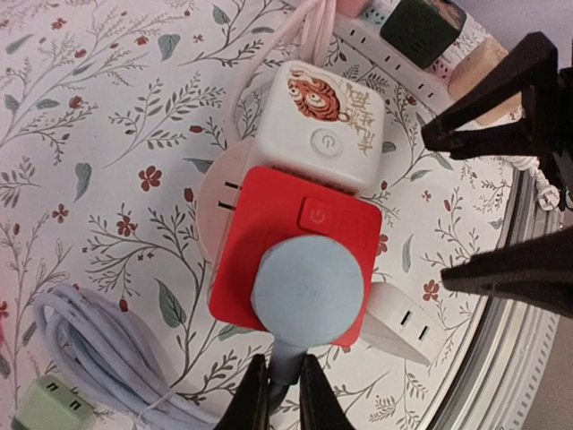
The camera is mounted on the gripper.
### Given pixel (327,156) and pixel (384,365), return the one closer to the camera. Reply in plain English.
Pixel (327,156) is nearer.

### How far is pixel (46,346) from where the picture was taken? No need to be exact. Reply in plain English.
14 centimeters, roughly.

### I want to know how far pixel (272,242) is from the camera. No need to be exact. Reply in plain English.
Pixel (272,242) sits about 11 centimeters away.

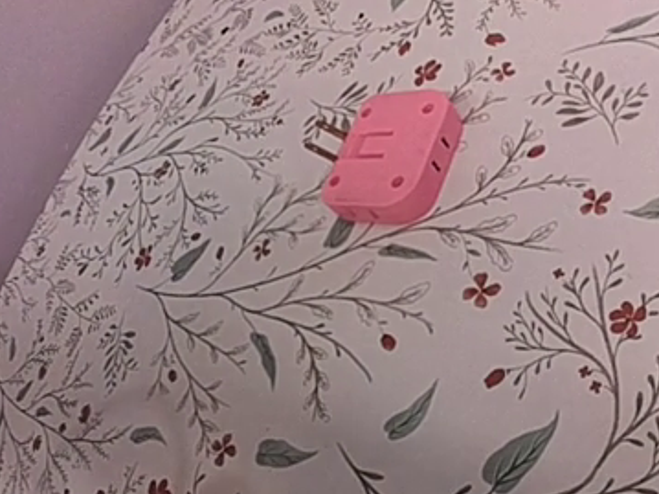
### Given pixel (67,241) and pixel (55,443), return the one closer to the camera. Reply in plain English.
Pixel (55,443) is nearer.

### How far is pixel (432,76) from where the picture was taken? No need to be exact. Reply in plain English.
31 centimeters, roughly.

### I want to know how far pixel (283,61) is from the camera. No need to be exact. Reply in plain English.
Pixel (283,61) sits about 41 centimeters away.

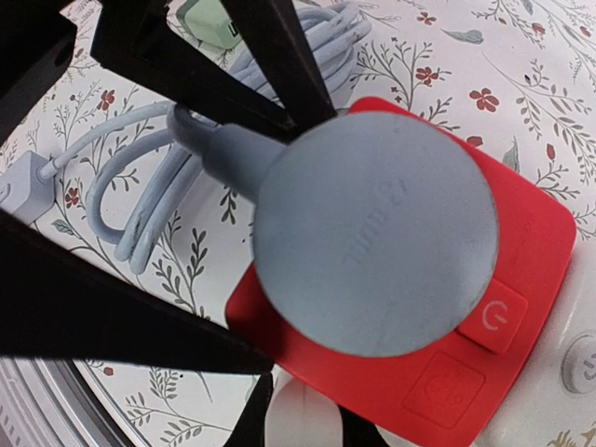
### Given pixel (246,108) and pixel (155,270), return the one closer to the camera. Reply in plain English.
Pixel (246,108) is nearer.

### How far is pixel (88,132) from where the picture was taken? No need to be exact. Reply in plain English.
18 centimeters, roughly.

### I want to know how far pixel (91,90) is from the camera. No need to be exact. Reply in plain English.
Pixel (91,90) sits about 21 centimeters away.

